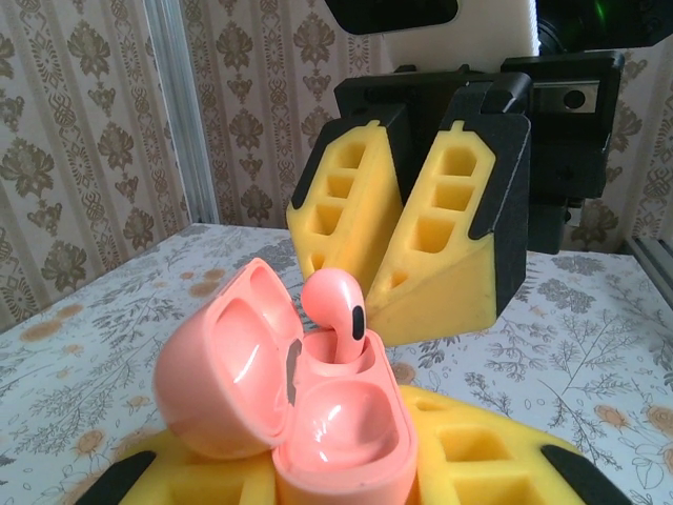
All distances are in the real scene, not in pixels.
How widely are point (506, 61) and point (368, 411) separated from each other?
121 mm

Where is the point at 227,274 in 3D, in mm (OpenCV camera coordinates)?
(-155, 29, 563)

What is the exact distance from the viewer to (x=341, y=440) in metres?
0.069

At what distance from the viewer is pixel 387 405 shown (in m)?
0.073

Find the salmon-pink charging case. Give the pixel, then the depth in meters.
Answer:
(315, 421), 0.072 meters

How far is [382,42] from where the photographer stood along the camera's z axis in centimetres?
59.6

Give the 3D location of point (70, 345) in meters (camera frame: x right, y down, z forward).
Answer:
(-0.286, 0.098, 0.430)

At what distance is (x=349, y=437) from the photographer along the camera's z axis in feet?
0.230

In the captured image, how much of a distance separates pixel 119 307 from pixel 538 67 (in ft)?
1.686

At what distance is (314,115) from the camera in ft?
2.204

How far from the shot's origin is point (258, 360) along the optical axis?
0.073m

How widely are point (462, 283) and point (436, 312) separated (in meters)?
0.011

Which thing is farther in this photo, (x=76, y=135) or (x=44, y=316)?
(x=76, y=135)

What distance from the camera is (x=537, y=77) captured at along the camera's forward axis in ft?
0.418

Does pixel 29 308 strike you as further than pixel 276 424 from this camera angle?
Yes

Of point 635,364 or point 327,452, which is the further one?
point 635,364

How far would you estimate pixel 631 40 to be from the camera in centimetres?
17.8

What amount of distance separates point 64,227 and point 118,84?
0.773 ft
